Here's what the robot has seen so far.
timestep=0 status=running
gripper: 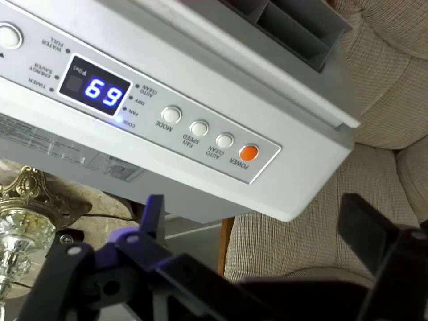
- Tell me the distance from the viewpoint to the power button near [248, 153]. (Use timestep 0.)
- Around 28.9 centimetres
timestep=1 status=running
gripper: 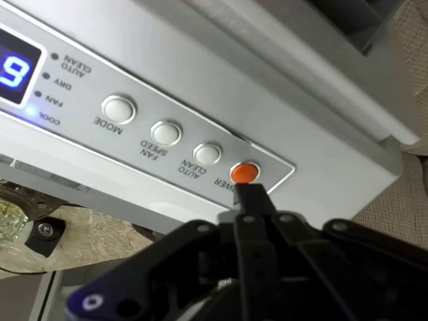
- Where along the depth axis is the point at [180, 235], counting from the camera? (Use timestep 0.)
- Around 147.7 centimetres
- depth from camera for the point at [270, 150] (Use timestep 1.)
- Around 18.5 centimetres
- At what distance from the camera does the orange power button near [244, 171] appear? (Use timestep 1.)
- Around 18.9 centimetres
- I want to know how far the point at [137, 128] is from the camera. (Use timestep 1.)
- Around 16.2 centimetres
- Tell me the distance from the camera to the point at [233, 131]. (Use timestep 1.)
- Around 17.3 centimetres
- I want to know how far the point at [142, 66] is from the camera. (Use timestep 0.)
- Around 22.4 centimetres
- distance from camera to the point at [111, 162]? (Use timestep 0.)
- Around 31.2 centimetres
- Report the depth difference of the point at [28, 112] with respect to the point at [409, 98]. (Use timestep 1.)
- Around -6.5 centimetres
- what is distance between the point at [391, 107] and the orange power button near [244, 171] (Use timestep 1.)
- Around 9.1 centimetres
